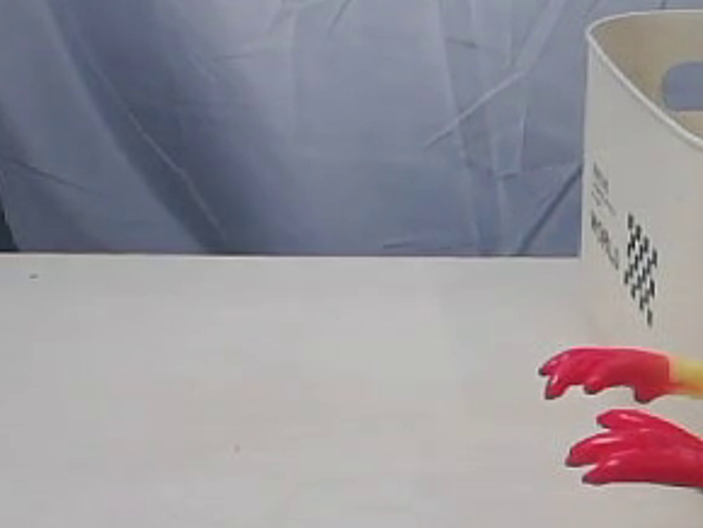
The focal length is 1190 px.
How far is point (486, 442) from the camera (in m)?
0.52
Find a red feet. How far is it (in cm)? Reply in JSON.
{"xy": [641, 449], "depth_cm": 35.2}
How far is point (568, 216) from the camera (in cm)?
84.5
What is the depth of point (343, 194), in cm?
87.0
